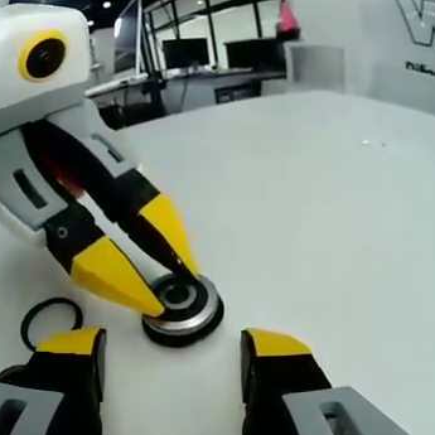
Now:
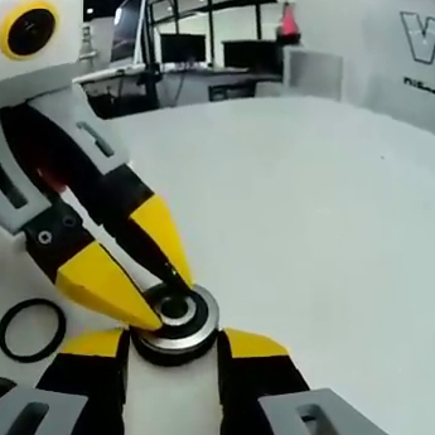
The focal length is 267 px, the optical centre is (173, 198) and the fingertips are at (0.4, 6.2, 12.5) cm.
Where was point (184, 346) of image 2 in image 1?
[185, 327]
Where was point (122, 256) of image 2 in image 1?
[133, 249]
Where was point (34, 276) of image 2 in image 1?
[54, 274]
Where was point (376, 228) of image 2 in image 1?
[377, 213]
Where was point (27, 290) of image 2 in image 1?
[47, 290]
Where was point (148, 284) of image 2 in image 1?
[156, 274]
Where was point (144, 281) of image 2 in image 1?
[152, 272]
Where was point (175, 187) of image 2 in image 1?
[183, 187]
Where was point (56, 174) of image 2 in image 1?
[73, 180]
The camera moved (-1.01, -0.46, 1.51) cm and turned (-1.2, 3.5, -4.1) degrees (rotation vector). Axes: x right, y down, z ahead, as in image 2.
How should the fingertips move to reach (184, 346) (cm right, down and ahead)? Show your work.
Match in image 1: (185, 327)
Lens distortion: too large to triangulate
Estimated depth ≈ 10.1 cm
Right of the camera ≈ 0.5 cm
Down from the camera ≈ 6.3 cm
Offset = (right, down, depth) - fingertips = (0.5, 6.3, 10.1) - (0.4, 6.2, 12.5) = (0.1, 0.1, -2.4) cm
If I closed now, would that point be between the fingertips? yes
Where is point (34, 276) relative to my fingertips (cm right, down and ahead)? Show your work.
Match in image 1: (54, 274)
Lens distortion: too large to triangulate
Estimated depth ≈ 16.1 cm
Right of the camera ≈ -9.5 cm
Down from the camera ≈ 5.4 cm
Offset = (right, down, depth) - fingertips = (-9.5, 5.4, 16.1) - (0.4, 6.2, 12.5) = (-9.9, -0.8, 3.6) cm
If I closed now, would that point be between the fingertips? no
